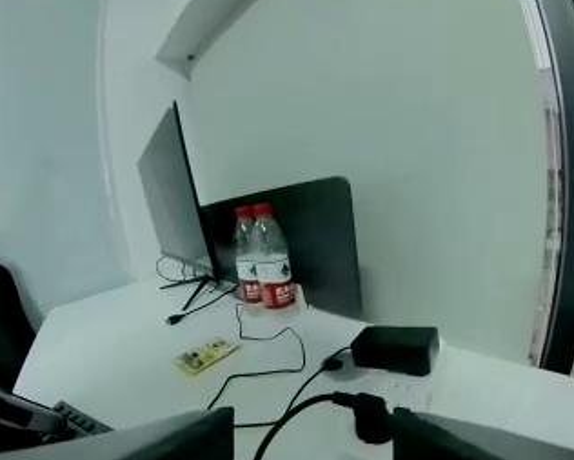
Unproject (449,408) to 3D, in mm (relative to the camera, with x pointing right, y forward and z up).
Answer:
(164, 212, -177)

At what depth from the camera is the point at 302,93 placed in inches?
28.09

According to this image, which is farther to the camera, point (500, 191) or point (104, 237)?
point (104, 237)

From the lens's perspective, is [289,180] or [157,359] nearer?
[157,359]

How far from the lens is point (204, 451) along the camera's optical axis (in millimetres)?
76

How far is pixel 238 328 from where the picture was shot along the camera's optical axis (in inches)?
19.67

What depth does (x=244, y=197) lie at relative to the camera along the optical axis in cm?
62.3

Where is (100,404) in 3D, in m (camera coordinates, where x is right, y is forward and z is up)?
(-0.274, 0.307, -0.236)

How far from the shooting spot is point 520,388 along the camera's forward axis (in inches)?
8.06

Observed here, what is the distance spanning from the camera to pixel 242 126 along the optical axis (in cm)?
94.9

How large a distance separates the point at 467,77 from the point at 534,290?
39.5cm

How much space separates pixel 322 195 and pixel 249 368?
0.287 metres

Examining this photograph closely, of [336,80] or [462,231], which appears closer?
[462,231]

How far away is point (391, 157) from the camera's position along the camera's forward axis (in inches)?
21.62

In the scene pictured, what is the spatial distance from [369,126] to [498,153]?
0.273 meters

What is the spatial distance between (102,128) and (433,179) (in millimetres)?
1244

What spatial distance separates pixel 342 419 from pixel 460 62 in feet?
1.925

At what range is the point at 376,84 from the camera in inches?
21.49

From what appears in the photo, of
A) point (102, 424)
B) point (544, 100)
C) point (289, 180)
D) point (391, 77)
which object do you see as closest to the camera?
point (102, 424)

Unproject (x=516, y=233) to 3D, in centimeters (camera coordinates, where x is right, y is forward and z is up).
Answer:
(39.0, 37.9, 0.7)

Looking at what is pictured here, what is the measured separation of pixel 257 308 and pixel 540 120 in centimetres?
60.4

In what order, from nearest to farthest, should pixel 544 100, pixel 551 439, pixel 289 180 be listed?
pixel 551 439 → pixel 544 100 → pixel 289 180

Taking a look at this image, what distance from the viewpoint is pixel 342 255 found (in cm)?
43.5
